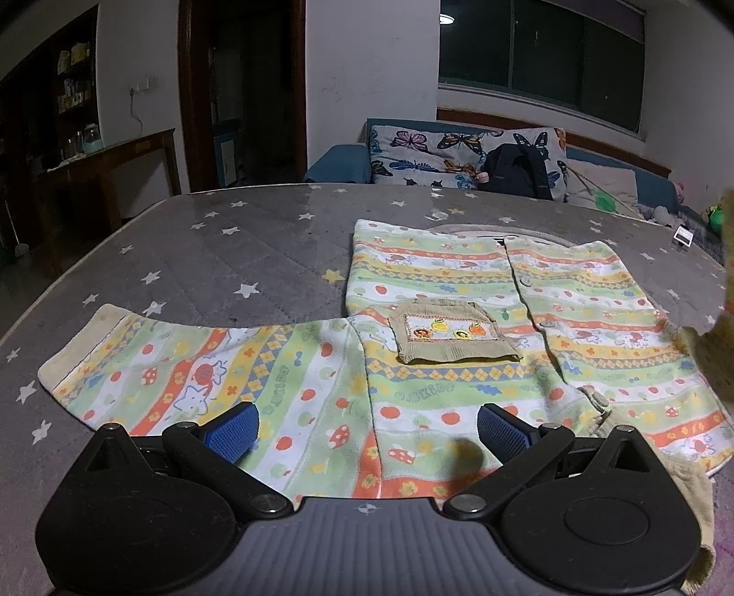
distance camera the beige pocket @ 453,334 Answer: It's 22.7 cm away.
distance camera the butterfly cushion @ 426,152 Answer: It's 165.3 cm away.
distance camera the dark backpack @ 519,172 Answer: It's 138.2 cm away.
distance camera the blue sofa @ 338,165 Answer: It's 133.0 cm away.
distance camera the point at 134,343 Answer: It's 20.0 cm away.
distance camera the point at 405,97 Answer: It's 170.0 cm away.
